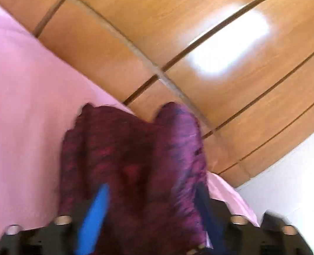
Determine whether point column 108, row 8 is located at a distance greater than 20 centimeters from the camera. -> yes
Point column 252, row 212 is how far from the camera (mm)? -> 1154 millimeters
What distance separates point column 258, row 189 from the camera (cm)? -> 133.0 centimeters
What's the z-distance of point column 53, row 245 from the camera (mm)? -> 54 millimeters
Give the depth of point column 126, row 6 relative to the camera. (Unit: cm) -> 40.5 centimeters
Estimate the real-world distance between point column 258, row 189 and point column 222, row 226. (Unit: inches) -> 62.7 inches
